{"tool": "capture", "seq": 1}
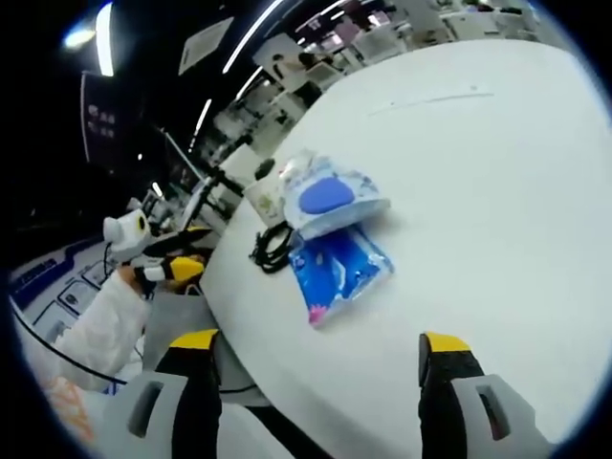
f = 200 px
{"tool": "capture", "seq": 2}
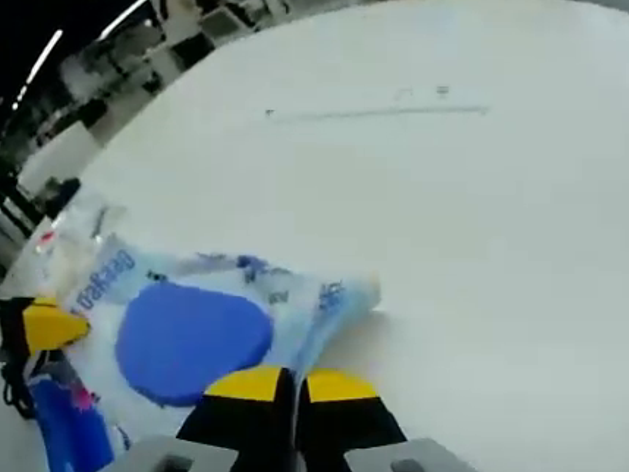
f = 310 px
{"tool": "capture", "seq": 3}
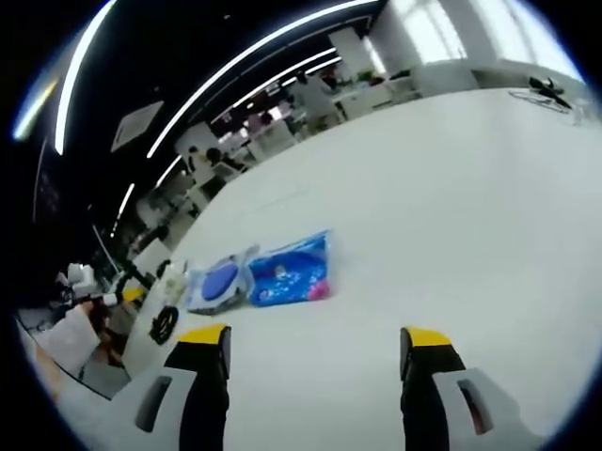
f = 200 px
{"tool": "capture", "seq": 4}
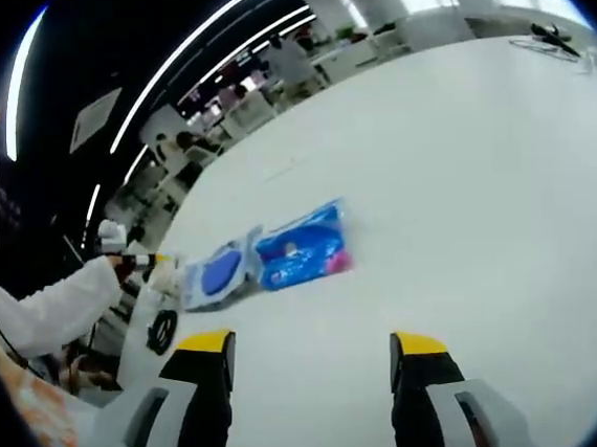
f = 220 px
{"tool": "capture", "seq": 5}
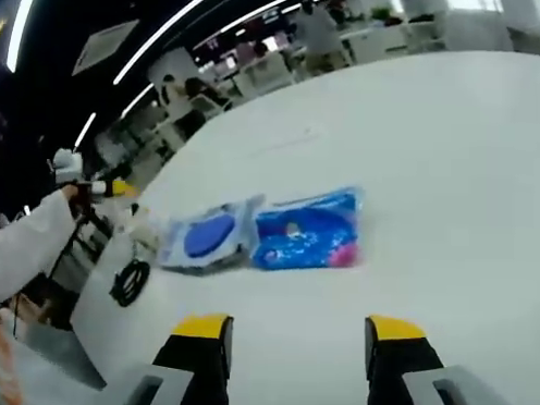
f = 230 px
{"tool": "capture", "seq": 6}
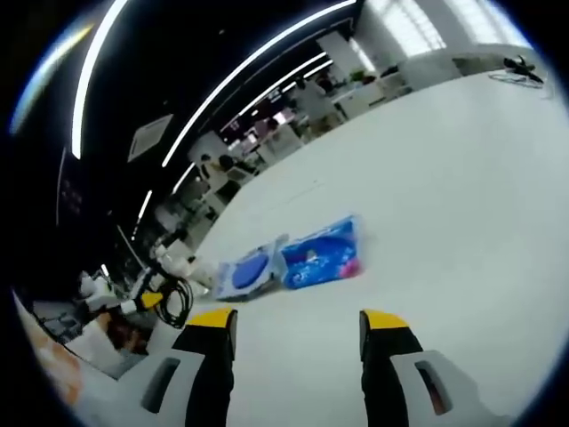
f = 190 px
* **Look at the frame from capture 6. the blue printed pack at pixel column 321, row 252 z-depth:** 28 centimeters.
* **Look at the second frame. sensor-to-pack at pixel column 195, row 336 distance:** 15 centimeters.
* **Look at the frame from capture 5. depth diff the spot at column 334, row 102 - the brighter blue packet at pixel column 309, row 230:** 29 centimeters.
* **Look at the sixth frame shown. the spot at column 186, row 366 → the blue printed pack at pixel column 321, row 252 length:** 25 centimeters.
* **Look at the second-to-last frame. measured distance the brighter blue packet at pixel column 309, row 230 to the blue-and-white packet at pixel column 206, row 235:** 17 centimeters.
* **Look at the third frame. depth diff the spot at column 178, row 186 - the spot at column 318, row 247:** 385 centimeters.
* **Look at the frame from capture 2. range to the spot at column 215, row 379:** 13 centimeters.
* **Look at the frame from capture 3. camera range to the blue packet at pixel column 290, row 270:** 27 centimeters.
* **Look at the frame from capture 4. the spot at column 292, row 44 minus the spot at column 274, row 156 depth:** 138 centimeters.
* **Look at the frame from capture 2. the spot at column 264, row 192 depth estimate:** 25 centimeters.
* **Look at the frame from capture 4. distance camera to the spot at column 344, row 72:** 246 centimeters.
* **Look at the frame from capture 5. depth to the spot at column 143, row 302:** 34 centimeters.
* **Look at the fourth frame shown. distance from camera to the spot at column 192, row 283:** 40 centimeters.
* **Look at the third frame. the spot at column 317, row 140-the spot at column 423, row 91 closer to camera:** The spot at column 317, row 140.
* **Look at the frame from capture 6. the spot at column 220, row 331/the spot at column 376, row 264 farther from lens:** The spot at column 376, row 264.
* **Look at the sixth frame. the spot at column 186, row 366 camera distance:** 5 centimeters.
